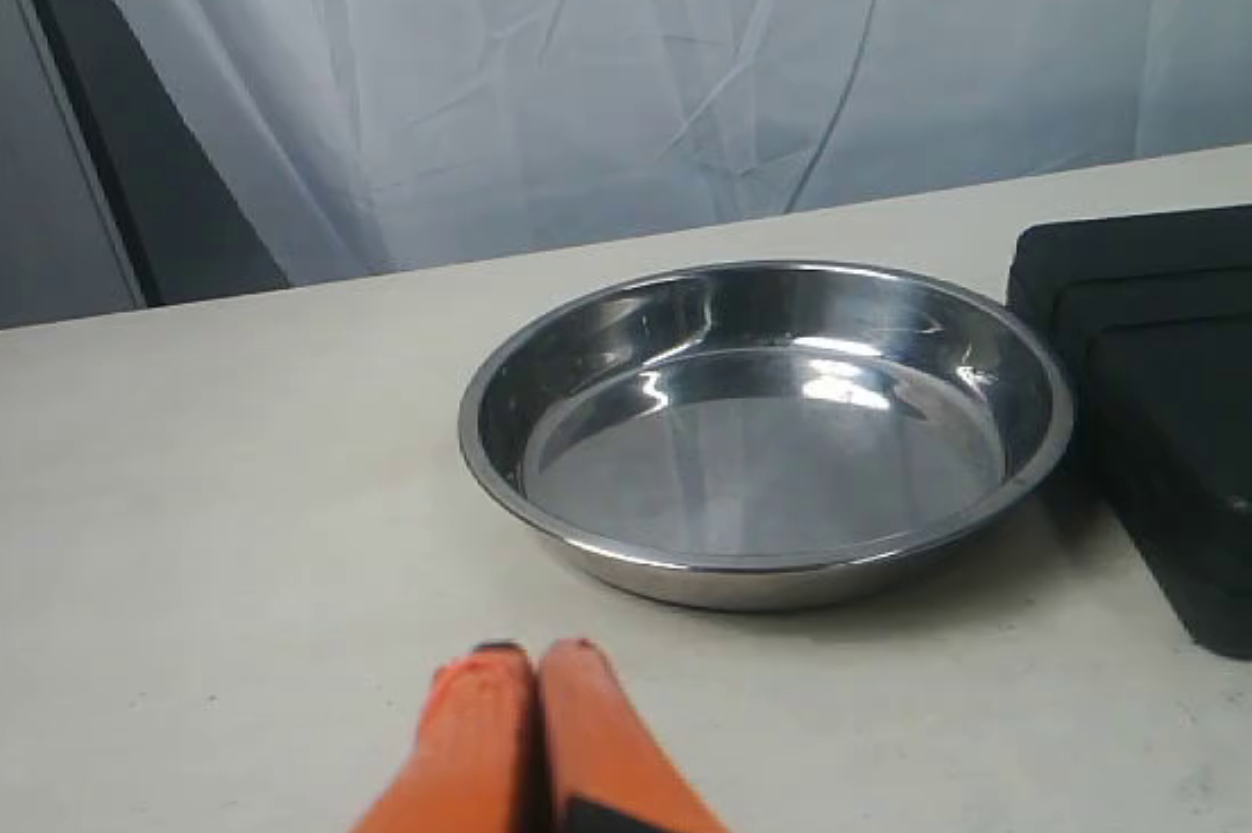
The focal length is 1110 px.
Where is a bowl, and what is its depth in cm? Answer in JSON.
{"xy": [766, 422], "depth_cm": 49.6}
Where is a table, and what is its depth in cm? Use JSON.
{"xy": [143, 519], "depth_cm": 50.4}
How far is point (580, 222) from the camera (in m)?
0.801
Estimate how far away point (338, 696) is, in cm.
39.0
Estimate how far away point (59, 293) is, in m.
0.943
